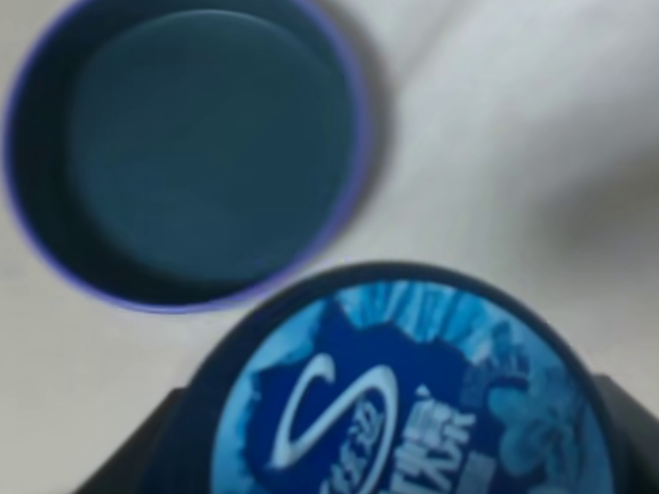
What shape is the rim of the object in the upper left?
Round, like a circle.
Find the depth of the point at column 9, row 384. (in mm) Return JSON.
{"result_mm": 372}
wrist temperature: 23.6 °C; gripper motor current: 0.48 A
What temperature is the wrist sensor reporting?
The wrist sensor reports 23.6 °C.
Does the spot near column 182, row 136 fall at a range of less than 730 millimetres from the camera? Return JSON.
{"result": true}
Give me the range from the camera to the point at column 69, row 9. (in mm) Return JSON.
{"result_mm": 355}
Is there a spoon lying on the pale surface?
No, there is no spoon in view.
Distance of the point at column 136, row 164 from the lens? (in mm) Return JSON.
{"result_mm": 380}
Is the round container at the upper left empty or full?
It looks empty.
